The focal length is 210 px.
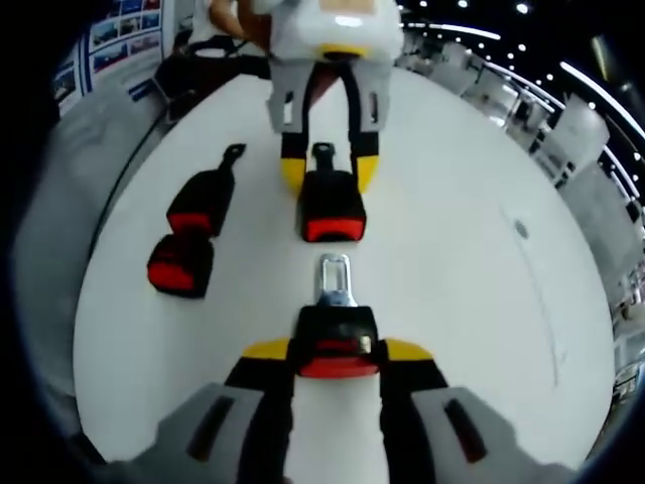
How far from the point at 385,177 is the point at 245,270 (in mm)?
187

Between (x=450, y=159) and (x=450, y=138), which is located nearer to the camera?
(x=450, y=159)

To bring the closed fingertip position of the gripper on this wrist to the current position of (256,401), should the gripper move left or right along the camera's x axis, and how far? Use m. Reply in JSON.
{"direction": "left", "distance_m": 0.028}

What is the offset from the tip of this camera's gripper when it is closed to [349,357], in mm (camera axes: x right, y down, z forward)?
(7, -3, -23)

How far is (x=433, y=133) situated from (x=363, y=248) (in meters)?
0.351

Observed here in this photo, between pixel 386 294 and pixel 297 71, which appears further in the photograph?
pixel 386 294

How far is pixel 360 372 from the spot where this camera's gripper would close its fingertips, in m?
0.026

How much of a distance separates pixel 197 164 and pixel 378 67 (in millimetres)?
241

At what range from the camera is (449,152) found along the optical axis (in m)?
0.319

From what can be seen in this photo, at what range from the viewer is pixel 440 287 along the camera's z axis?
0.552 feet

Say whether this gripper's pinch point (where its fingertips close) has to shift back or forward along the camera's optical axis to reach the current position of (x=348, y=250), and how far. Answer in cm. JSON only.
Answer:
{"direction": "forward", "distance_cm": 5.3}

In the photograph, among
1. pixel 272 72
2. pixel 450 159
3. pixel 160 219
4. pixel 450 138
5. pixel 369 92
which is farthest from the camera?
pixel 450 138

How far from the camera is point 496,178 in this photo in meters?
0.307

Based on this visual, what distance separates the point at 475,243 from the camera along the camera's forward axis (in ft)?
0.665

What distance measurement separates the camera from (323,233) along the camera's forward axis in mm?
169

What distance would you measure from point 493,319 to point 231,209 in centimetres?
28.0

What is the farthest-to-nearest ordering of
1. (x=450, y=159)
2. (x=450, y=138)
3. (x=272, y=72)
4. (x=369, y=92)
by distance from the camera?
(x=450, y=138) → (x=450, y=159) → (x=369, y=92) → (x=272, y=72)

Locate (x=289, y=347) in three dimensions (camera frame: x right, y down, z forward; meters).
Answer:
(-0.020, 0.051, 0.099)

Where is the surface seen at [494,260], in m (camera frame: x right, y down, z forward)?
(0.192, 0.016, 0.193)

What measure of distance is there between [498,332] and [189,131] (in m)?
0.525

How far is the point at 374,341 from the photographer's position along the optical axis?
0.364 ft

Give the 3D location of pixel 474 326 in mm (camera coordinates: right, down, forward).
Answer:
(130, 71, 150)

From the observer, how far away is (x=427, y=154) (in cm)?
29.5

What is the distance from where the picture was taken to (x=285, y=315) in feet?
0.471

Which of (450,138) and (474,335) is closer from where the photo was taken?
(474,335)

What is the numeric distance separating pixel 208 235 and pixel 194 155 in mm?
169

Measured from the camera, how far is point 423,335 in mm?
144
